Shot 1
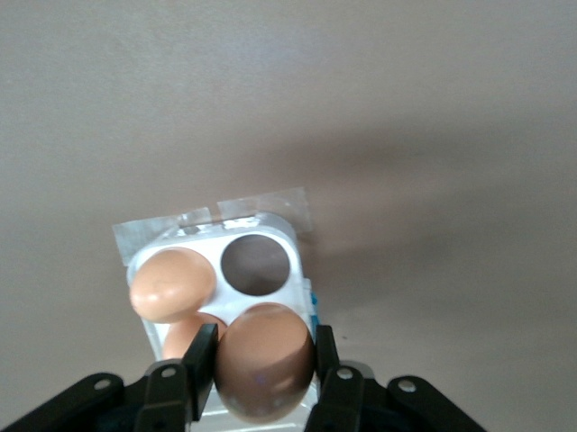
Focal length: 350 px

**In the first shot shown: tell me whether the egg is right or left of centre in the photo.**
left

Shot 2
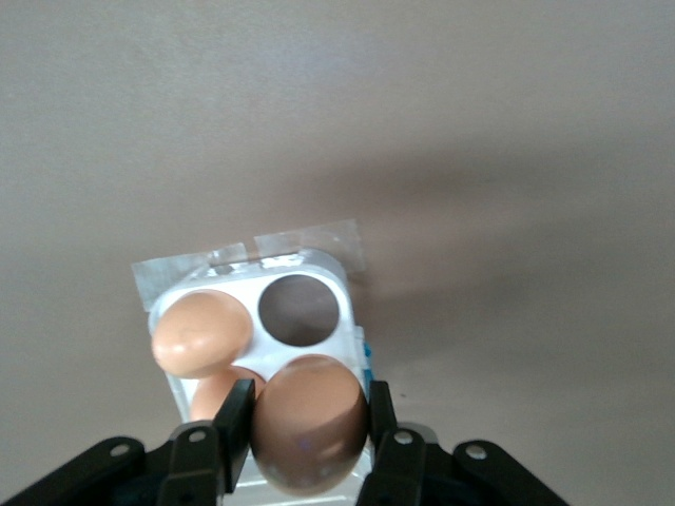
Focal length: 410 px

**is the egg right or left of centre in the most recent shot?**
left

